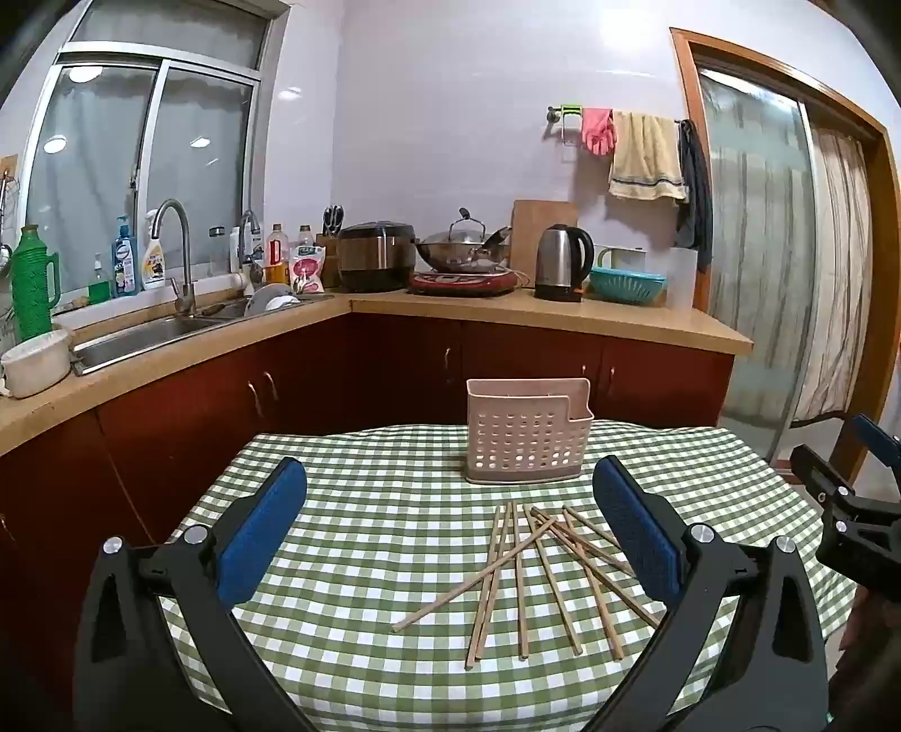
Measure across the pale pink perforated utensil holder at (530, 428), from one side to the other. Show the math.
Real size ~ 15.6 cm
Opposite edges: (528, 380), (530, 482)
Size in the image = sqrt((530 - 528)**2 + (482 - 380)**2) = 102 px
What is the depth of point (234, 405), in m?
0.651
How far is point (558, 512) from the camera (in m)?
0.430
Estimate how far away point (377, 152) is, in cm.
142.2
